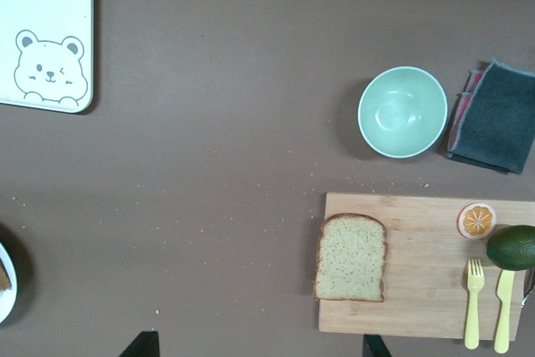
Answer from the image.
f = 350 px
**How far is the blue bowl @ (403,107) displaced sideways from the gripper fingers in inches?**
7.2 inches right

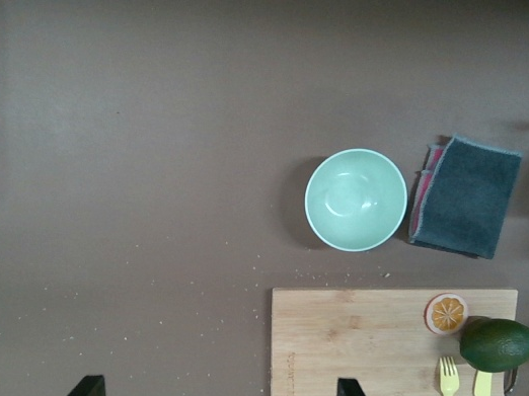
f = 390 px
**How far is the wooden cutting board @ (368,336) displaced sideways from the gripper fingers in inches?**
6.8 inches right

